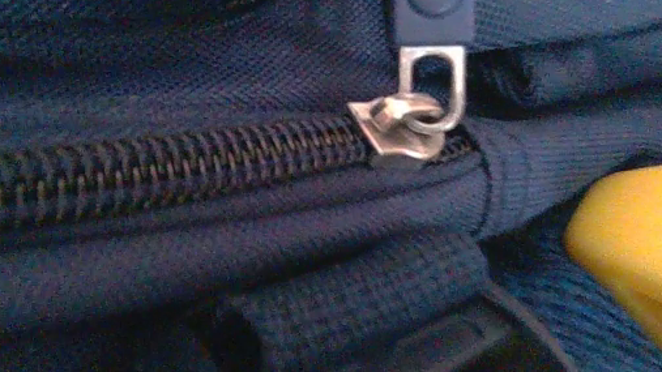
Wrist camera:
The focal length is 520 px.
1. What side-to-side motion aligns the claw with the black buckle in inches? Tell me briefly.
1.0 inches to the right, more or less.
